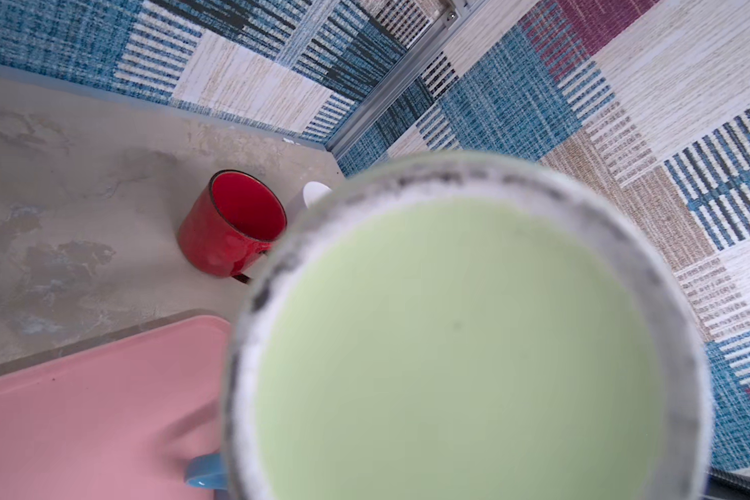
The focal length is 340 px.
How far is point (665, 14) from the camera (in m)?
0.517
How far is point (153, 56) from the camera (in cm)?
42.9
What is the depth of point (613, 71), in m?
0.558
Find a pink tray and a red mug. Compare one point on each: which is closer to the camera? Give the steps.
Pink tray: at (79, 435), depth ≈ 25.5 cm
Red mug: at (230, 229), depth ≈ 34.6 cm
Depths: 25.5 < 34.6
Closer: pink tray
